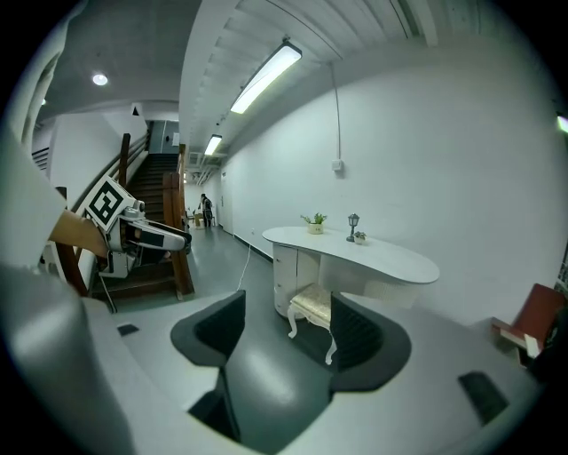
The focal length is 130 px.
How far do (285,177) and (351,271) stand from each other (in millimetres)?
1350

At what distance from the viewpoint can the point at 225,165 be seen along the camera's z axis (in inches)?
147.44

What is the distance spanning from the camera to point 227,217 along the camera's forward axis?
153.67 inches

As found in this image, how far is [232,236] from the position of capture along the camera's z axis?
3.73m

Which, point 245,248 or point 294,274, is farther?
point 245,248

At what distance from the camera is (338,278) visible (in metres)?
1.23

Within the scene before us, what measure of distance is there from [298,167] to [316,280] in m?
1.23

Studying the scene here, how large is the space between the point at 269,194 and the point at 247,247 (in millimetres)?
1463

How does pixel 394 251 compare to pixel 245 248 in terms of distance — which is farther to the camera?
pixel 245 248

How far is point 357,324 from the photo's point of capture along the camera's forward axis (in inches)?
2.41

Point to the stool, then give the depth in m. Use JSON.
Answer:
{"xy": [311, 312], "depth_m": 0.699}

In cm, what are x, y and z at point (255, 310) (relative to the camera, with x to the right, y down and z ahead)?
(-29.8, 82.2, 117.6)

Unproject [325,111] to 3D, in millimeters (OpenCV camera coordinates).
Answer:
(413, -1199, 1103)

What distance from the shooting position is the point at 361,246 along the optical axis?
2.532 ft

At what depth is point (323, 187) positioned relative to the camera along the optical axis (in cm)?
127.1

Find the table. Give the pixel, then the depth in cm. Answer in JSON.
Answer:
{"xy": [354, 251], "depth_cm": 68.8}

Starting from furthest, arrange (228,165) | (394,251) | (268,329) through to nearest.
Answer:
(228,165) > (268,329) > (394,251)

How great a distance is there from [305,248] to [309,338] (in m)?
0.78

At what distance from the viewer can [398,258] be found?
1.887 ft
